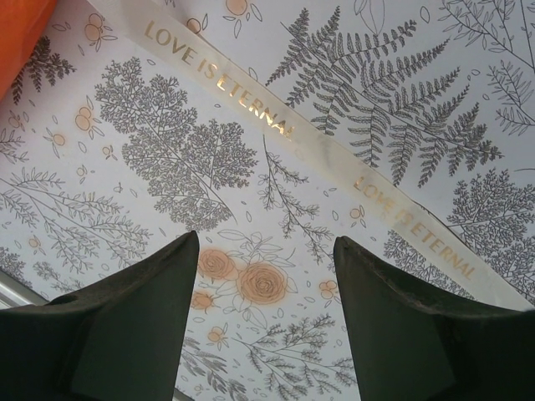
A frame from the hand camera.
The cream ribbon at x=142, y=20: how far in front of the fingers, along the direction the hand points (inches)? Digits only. 5.3
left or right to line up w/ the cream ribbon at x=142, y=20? left
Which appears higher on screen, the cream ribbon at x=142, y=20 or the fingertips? the cream ribbon at x=142, y=20
